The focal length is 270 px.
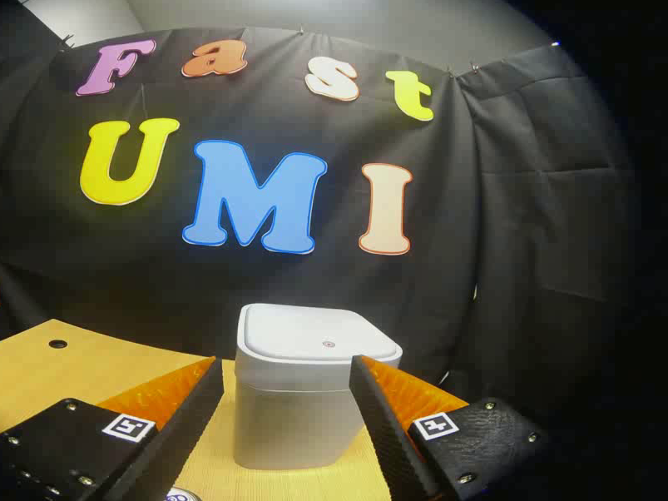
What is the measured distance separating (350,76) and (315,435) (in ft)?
3.388

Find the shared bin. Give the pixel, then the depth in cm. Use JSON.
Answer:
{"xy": [304, 393], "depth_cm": 24.8}

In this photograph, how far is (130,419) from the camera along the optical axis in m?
0.053

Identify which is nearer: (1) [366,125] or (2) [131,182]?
(2) [131,182]

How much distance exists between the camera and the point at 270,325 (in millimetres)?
321

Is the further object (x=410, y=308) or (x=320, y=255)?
(x=410, y=308)

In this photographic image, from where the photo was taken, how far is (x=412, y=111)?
76.4cm

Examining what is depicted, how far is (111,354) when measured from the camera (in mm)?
436

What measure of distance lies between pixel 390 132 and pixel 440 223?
1.177 feet

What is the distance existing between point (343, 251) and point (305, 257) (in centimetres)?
10.5

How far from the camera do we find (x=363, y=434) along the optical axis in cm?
43.2

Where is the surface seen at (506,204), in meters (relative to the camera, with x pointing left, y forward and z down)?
(-0.596, 0.749, -0.172)

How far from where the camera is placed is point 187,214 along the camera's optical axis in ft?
1.913

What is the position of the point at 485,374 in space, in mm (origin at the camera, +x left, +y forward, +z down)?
(-548, 709, 475)

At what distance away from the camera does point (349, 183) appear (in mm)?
712

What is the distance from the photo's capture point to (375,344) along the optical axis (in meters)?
0.319

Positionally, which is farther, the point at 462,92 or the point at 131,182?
the point at 462,92

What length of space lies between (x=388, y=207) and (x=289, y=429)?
0.659 meters
